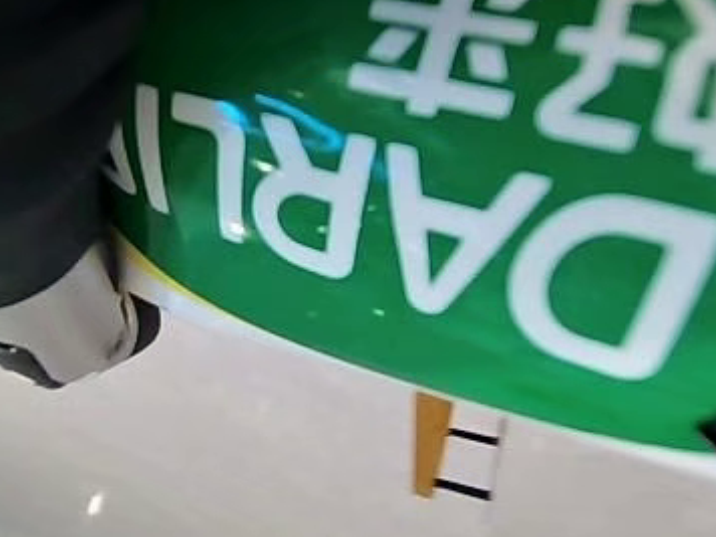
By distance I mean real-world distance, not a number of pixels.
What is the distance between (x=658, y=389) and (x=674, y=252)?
14mm

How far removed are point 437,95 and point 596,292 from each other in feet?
0.098

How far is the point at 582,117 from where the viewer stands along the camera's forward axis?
0.251 ft

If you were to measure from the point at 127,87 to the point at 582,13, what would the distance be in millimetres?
52

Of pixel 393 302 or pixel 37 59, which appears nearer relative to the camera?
pixel 37 59

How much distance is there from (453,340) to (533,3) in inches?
1.63

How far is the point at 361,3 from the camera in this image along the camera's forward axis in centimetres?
7.7

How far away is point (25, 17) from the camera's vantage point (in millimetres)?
56

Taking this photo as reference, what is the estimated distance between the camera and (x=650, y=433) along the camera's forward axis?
7.4cm

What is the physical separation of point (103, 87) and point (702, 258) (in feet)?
0.214

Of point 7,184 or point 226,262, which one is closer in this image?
point 7,184

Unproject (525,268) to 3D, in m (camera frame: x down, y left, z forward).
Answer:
(0.000, -0.020, 0.084)

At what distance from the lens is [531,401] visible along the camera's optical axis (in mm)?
83

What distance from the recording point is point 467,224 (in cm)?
8.5

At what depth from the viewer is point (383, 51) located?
8.0cm

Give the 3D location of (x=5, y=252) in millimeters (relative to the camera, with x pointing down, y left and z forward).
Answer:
(-2, 43, 72)

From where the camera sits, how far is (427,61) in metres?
0.080

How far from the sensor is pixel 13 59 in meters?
0.057

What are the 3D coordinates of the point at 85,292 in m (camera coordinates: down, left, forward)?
(0.003, 0.039, 0.086)
